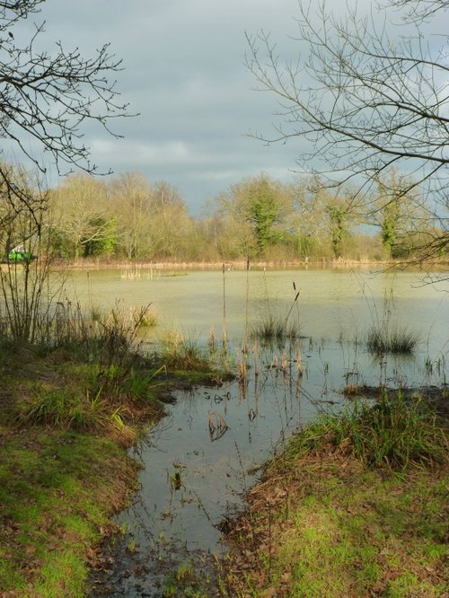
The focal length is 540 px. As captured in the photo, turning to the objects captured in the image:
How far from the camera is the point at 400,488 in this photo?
3887 mm

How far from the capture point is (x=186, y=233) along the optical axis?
47.4m

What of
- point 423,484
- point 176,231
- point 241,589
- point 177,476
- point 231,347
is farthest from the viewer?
point 176,231

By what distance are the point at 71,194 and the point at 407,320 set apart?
29429 millimetres

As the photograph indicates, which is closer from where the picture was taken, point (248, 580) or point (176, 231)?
point (248, 580)

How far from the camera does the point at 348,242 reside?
43.0 meters

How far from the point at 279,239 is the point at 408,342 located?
35.5 meters

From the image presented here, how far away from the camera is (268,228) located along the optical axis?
4506cm

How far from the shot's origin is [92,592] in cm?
321

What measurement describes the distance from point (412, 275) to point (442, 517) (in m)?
28.3

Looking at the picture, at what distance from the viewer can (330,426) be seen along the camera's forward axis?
4.75m

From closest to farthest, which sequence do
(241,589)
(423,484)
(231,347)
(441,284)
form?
(241,589), (423,484), (231,347), (441,284)

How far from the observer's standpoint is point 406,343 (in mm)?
10781

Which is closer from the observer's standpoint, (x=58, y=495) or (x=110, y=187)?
(x=58, y=495)

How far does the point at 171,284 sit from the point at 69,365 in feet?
67.4

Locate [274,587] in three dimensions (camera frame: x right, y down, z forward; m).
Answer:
(0.29, 1.70, 3.18)

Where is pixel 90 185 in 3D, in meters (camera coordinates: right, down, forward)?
(-9.90, -8.38, 39.94)

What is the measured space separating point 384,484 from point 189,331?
376 inches

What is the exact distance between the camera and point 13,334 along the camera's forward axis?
8102 millimetres

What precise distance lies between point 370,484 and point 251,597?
1298mm

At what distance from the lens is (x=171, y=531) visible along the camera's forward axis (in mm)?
3932

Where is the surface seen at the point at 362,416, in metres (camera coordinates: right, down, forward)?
(1.22, 1.04, 4.80)

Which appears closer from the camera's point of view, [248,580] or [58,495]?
[248,580]
